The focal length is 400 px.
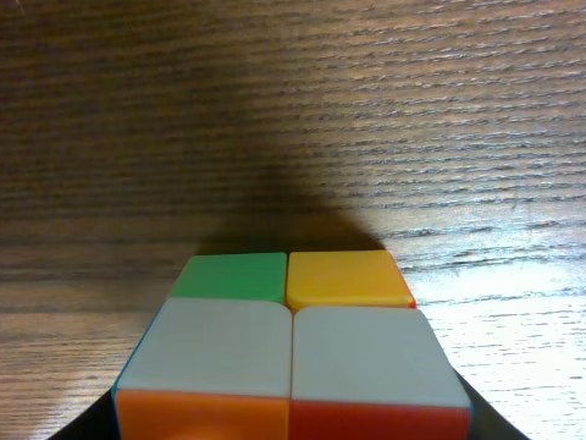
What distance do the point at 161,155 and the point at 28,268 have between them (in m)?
0.050

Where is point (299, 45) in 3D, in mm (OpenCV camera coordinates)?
(1, -37, 85)

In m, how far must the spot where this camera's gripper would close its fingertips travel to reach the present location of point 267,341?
0.032

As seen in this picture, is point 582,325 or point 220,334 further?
point 582,325

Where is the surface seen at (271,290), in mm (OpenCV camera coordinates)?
(-4, 14, 81)

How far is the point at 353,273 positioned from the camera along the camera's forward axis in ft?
0.288

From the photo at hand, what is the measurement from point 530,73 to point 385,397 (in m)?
0.074

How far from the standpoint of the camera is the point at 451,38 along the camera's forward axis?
0.084 metres

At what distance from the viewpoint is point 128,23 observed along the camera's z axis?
0.274 feet

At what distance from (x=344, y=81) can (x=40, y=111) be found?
7.1 centimetres

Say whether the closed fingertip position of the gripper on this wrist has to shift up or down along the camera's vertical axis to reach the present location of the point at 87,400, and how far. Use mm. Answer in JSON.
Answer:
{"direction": "down", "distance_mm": 21}

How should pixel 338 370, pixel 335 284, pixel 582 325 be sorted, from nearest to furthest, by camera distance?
pixel 338 370 < pixel 335 284 < pixel 582 325

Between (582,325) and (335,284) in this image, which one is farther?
(582,325)

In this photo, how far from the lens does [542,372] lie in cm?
11.1

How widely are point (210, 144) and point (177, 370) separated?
0.171 ft

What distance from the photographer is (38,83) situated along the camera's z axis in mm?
88

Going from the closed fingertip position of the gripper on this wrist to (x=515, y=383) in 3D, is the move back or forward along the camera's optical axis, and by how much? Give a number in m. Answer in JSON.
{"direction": "forward", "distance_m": 0.017}

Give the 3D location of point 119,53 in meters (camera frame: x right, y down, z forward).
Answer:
(-0.039, -0.037, 0.085)

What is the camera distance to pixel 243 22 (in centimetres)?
8.3

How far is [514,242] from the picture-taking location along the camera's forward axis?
9.9 centimetres

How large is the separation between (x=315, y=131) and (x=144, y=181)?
0.141 ft

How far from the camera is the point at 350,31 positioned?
8.3cm

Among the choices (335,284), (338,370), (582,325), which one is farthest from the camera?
(582,325)

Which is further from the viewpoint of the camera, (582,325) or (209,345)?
(582,325)

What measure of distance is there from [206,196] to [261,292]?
30 millimetres

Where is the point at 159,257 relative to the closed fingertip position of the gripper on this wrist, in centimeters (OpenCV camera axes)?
(-3.0, -2.5, 0.7)

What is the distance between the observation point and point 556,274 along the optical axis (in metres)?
0.101
